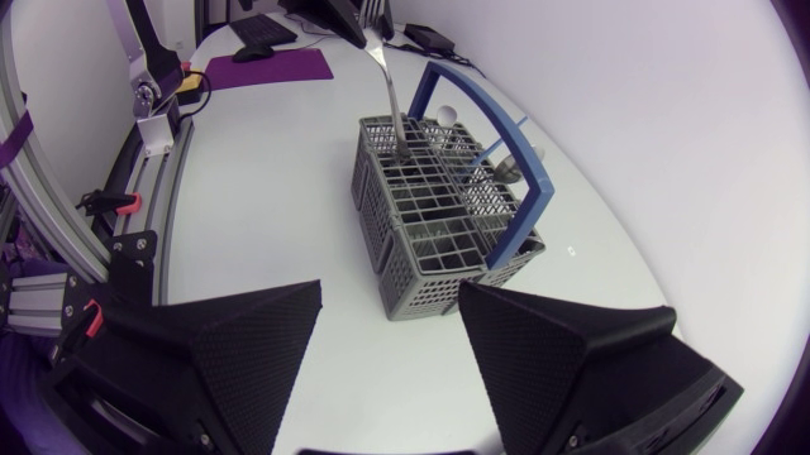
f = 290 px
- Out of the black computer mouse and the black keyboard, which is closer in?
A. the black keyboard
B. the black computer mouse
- B. the black computer mouse
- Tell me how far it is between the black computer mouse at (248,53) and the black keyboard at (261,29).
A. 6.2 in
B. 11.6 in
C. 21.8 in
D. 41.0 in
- B. 11.6 in
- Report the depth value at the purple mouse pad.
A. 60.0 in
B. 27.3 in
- B. 27.3 in
